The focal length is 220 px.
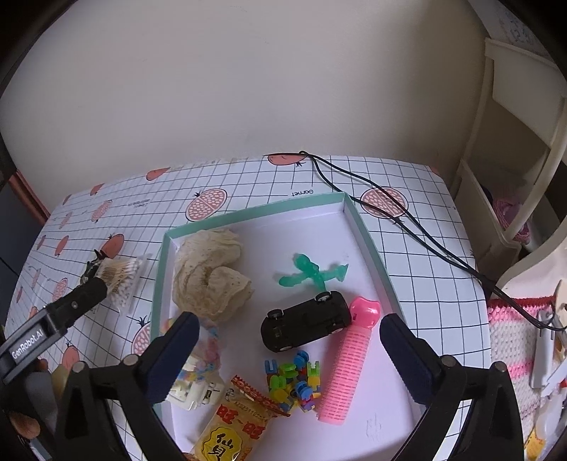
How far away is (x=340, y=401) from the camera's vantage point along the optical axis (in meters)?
0.13

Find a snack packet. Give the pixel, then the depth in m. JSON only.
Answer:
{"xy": [234, 429], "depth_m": 0.120}

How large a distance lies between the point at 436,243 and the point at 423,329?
0.356 ft

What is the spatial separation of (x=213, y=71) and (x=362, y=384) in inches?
18.92

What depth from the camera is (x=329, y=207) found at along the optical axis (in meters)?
0.26

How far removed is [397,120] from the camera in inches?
11.87

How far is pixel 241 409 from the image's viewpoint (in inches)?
5.16

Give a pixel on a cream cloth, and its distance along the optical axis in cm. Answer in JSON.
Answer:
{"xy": [209, 273], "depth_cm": 19.9}

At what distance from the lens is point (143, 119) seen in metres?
0.34

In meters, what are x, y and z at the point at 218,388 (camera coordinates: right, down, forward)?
(-0.057, 0.115, 0.148)

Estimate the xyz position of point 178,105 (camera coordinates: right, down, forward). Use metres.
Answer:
(-0.214, -0.283, 0.320)

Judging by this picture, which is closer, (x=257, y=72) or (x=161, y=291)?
(x=161, y=291)

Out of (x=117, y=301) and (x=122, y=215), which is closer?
(x=117, y=301)

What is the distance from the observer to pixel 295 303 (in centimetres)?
20.2

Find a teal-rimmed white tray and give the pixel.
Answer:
[369, 231]

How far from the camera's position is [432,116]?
0.27m

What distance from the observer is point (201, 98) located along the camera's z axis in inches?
12.27

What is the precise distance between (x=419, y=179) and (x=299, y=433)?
366mm

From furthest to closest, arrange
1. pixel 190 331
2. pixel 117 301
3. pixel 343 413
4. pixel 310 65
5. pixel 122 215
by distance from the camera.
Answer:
pixel 122 215 > pixel 310 65 > pixel 117 301 > pixel 343 413 > pixel 190 331

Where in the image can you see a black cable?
[416, 237]

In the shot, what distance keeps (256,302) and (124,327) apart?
0.18 meters
